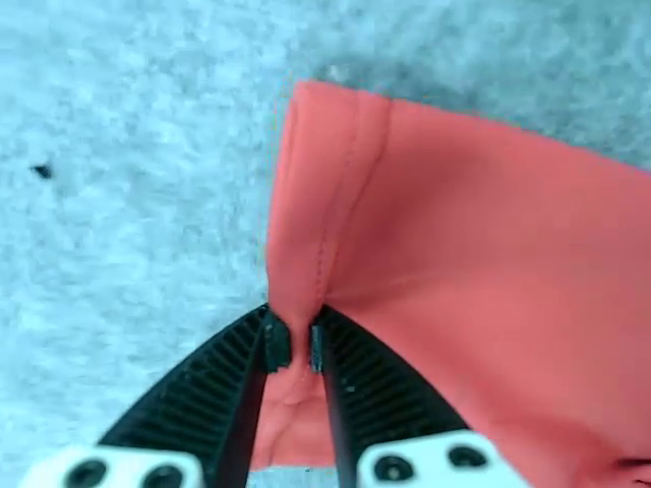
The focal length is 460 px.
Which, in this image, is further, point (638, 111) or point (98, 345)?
point (98, 345)

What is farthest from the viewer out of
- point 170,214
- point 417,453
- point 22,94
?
point 170,214

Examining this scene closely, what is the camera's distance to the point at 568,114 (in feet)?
0.35

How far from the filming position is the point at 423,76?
100 millimetres

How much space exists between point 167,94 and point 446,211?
70 mm

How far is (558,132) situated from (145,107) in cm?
9.5

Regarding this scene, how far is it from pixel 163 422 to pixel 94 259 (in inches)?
2.38

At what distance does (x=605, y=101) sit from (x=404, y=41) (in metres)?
0.05

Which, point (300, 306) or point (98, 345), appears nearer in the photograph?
point (300, 306)

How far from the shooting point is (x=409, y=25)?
93 mm

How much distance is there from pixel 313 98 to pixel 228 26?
0.02 meters

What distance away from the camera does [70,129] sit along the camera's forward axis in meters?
0.10

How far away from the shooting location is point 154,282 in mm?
134

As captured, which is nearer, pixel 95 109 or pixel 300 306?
pixel 95 109

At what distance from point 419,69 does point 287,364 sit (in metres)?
0.08

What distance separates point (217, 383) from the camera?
9.4cm

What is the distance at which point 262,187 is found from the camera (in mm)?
115

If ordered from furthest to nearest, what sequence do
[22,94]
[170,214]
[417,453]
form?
[170,214] > [22,94] > [417,453]

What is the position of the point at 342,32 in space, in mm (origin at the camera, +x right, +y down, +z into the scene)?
(6, -41, 93)

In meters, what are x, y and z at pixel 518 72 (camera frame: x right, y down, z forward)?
(0.044, -0.036, 0.101)

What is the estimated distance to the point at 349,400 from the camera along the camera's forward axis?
0.294ft

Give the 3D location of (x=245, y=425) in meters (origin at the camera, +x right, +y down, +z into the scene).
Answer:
(-0.014, 0.039, 0.096)

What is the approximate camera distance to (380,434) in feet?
0.27
